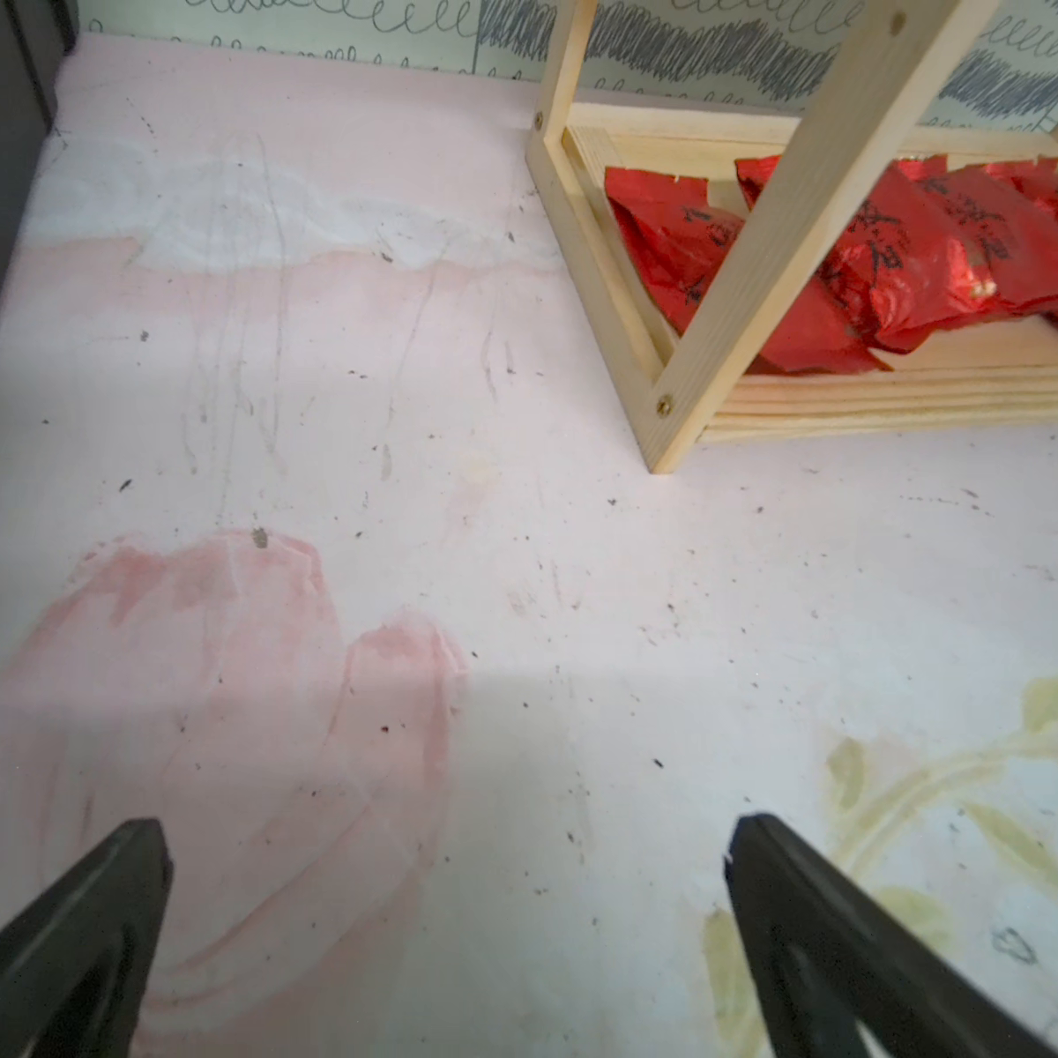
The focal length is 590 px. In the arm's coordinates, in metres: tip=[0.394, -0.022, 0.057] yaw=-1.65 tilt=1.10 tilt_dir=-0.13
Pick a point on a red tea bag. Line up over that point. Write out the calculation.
Red tea bag: pixel (680, 233)
Where the gripper would land: (429, 885)
Gap right in the picture ≈ 0.079 m
Gap up in the picture ≈ 0.178 m
Picture right, in the arm's axes = (cos(yaw), sin(yaw)) = (cos(-1.65), sin(-1.65)) = (-0.079, -0.997)
Picture up, in the arm's axes = (-sin(yaw), cos(yaw)) = (0.997, -0.079)
Move = gap right × picture right + gap up × picture up = 0.079 × (-0.079, -0.997) + 0.178 × (0.997, -0.079) = (0.171, -0.093) m
Target = tip + move = (0.394, -0.022) + (0.171, -0.093) = (0.565, -0.115) m
Length of the move = √(0.171² + (-0.093)²) = 0.195 m
Lined up before moving (within 0.02 m)? 0.195 ≥ 0.02, so no
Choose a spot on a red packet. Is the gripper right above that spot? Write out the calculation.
Red packet: pixel (1044, 270)
Where the gripper would land: (429, 885)
Gap right in the picture ≈ 0.214 m
Gap up in the picture ≈ 0.176 m
Picture right, in the arm's axes = (cos(yaw), sin(yaw)) = (cos(-1.65), sin(-1.65)) = (-0.079, -0.997)
Picture up, in the arm's axes = (-sin(yaw), cos(yaw)) = (0.997, -0.079)
Move = gap right × picture right + gap up × picture up = 0.214 × (-0.079, -0.997) + 0.176 × (0.997, -0.079) = (0.159, -0.227) m
Target = tip + move = (0.394, -0.022) + (0.159, -0.227) = (0.553, -0.249) m
Length of the move = √(0.159² + (-0.227)²) = 0.277 m
Lined up (within 0.02 m)? 0.277 ≥ 0.02, so no
